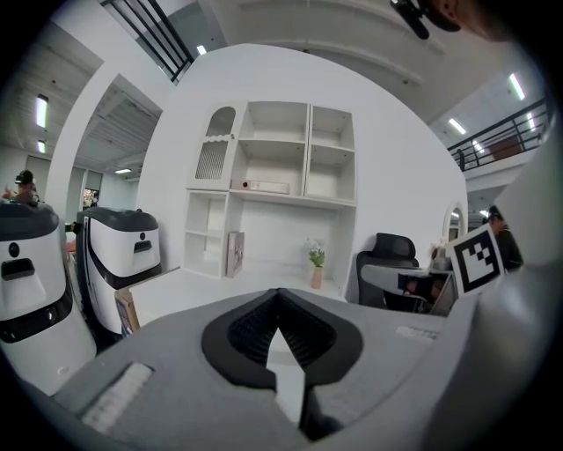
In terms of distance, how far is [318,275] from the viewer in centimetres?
73.4

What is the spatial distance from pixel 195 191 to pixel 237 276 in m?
0.59

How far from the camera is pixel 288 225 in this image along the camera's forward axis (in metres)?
0.92

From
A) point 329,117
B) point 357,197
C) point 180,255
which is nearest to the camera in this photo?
point 357,197

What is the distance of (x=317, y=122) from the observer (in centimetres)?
83.1

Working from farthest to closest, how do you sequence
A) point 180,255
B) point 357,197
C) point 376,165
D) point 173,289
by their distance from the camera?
point 180,255, point 376,165, point 357,197, point 173,289

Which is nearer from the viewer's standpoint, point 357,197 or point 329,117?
point 357,197

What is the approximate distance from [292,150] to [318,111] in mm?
347

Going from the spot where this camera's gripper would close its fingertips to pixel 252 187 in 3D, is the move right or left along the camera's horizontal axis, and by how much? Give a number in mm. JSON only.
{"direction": "left", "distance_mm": 157}

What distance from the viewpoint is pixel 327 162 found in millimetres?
853

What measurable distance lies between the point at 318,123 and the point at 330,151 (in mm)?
341

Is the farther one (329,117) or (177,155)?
(177,155)

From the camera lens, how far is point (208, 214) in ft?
3.17

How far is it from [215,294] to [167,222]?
35.40 inches

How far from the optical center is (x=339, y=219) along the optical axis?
2.812 ft

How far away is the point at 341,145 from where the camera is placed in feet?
2.82

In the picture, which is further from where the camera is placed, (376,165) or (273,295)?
(376,165)

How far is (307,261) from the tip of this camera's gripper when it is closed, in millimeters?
852

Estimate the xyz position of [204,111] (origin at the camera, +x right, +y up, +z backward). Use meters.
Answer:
(-0.746, 1.111, -0.978)

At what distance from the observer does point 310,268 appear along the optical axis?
2.940 ft

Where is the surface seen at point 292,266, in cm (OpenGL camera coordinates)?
(8.9, -30.5, -91.2)

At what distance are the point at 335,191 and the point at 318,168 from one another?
0.21 metres

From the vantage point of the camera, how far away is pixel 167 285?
1.646ft

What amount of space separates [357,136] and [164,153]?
1817 mm

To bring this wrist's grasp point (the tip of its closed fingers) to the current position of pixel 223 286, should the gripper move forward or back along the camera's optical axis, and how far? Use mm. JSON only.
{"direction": "forward", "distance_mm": 521}

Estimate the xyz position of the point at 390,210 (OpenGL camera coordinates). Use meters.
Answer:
(0.877, 0.099, -0.879)

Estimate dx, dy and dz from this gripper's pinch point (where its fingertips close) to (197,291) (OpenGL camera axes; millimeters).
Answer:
(-400, -270, -425)
